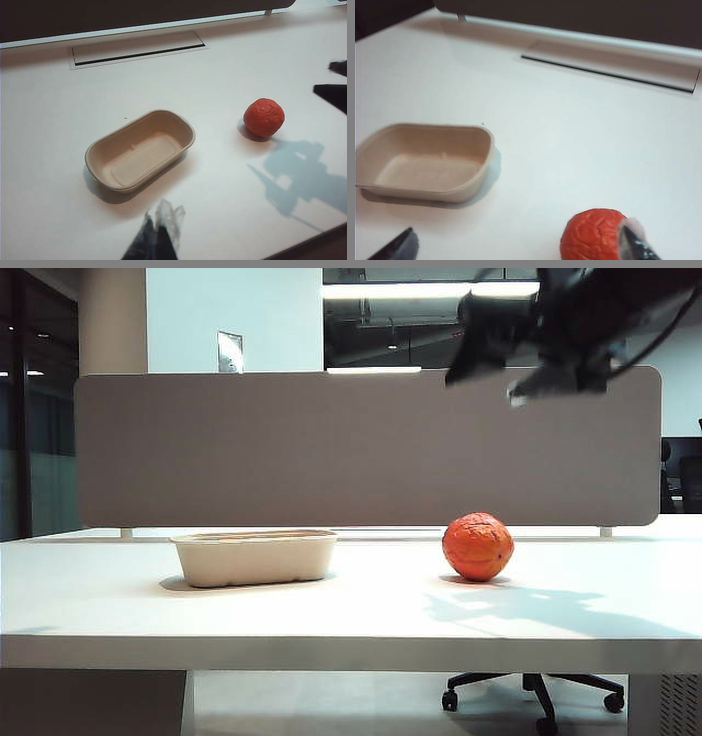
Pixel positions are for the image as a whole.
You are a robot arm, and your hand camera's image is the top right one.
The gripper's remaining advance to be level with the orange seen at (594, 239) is 3 in.
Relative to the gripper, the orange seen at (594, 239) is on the right.
